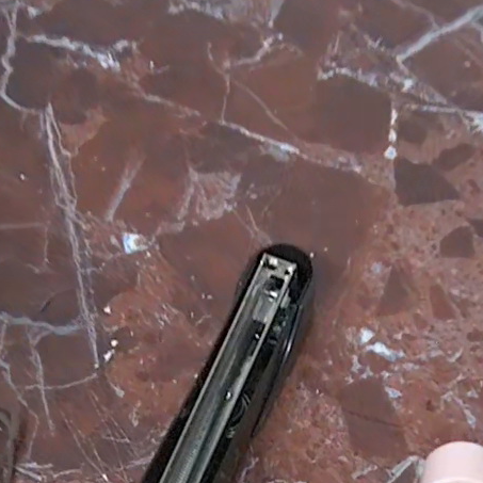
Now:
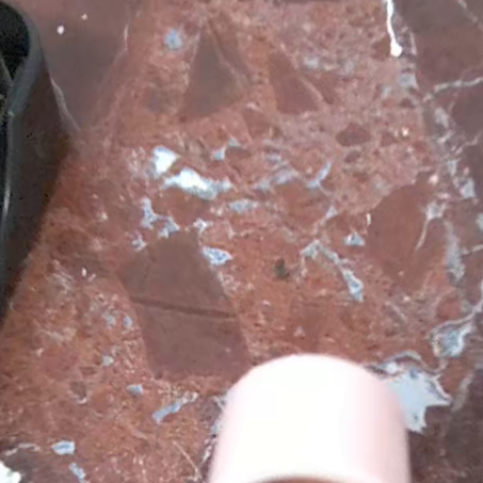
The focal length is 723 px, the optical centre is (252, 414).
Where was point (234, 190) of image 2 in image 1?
[405, 357]
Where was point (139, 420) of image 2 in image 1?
[343, 476]
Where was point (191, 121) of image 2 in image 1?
[383, 315]
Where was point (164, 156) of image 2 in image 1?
[366, 333]
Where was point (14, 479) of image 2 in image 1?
out of view
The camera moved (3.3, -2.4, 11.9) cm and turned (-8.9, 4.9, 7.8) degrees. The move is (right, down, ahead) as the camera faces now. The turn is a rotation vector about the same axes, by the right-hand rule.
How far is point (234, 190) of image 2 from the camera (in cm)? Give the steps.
In image 1: (405, 357)
Lens distortion: small, but non-square pixels can throw off triangulation
Estimated depth ~ 15.9 cm
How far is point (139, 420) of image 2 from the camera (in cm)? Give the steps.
In image 1: (343, 476)
Lens distortion: small
Corrected for the turn = (343, 476) rotated by (8.9, -4.9, -7.8) degrees = (281, 355)
Parallax in x = 281 - 139 = 142 px
Pixels from centre = 281 - 252 = 29 px
Depth = (focal length * move right - pixels from centre * move ahead) / parallax = (723 * 3.3 - 29 * 11.9) / 142 = (2385.9 - 345.1) / 142 = 2040.8 / 142 = 14.4 cm
